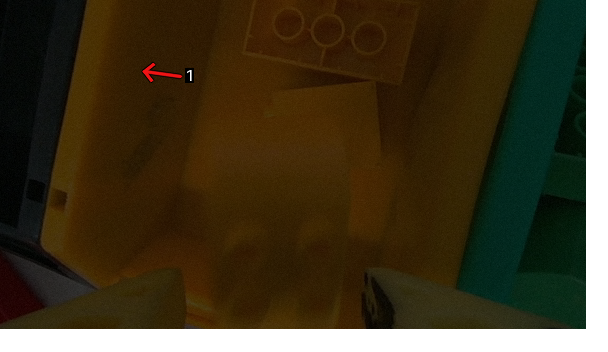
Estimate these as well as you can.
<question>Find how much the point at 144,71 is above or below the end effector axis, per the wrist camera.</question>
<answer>From the hand camera's perspective, the point at 144,71 is offset from the gripper centerline by 2.8 cm up.</answer>
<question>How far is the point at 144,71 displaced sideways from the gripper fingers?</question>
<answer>The left/right displacement of the point at 144,71 relative to the tool tip is 4.5 cm left.</answer>
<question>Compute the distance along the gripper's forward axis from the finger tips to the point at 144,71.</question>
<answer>The approach depth from the fingertips to the point at 144,71 is about 7.3 cm.</answer>
